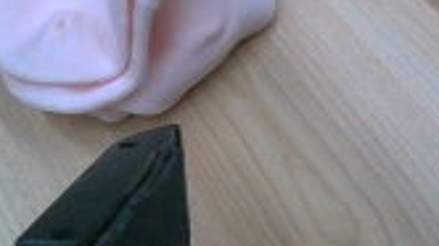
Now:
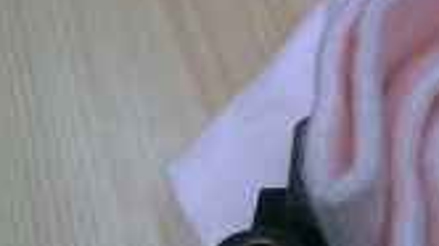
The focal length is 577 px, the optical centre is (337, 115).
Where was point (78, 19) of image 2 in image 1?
out of view
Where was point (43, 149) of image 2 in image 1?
out of view
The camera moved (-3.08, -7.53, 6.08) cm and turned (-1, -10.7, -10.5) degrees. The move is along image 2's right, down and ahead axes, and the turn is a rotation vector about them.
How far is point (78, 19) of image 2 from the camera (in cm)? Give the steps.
In image 1: out of view, so can't triangulate
Depth by eye ≈ 17.1 cm
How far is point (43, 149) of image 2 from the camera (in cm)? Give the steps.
In image 1: out of view, so can't triangulate
Depth by eye ≈ 15.0 cm
